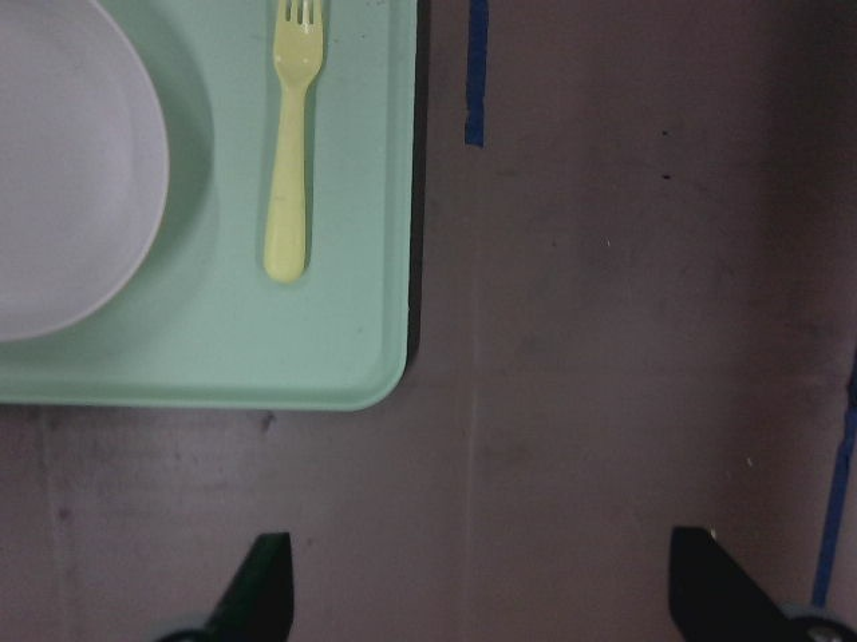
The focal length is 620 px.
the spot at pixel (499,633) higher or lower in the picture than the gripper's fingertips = lower
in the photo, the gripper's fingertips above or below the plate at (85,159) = below
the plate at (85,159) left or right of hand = left
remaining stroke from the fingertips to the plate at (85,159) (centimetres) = 19
